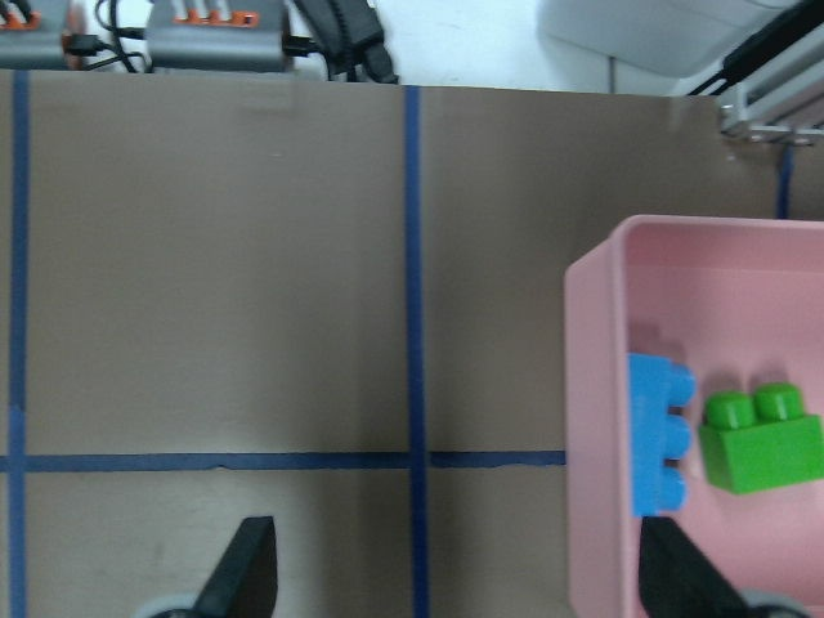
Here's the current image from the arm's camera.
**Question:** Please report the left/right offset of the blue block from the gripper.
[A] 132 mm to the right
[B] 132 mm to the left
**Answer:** A

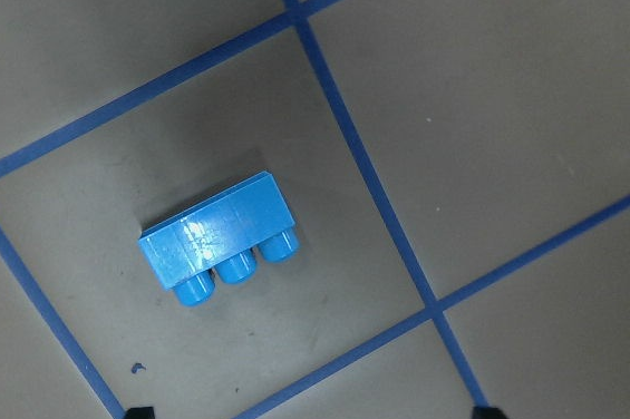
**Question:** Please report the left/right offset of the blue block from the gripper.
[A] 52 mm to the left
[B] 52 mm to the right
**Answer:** A

